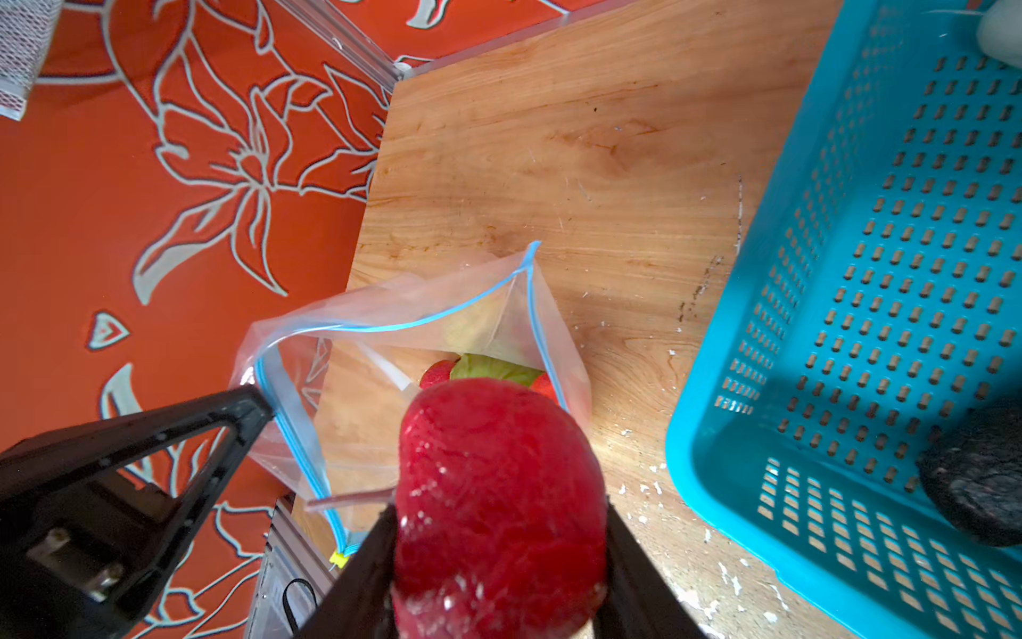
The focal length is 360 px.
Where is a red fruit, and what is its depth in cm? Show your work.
Location: (502, 493)
Edges: (396, 508), (606, 509)
Apparent size = √((606 − 396)² + (509 − 508)²) = 210 px
Physical size ≈ 4.2 cm
Depth = focal length × physical size / apparent size = 360 × 4.2 / 210 = 7.2 cm
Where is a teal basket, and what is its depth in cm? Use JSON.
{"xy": [860, 340], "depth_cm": 23.4}
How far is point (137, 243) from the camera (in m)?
0.449
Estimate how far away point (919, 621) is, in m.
0.141
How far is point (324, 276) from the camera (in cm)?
63.4
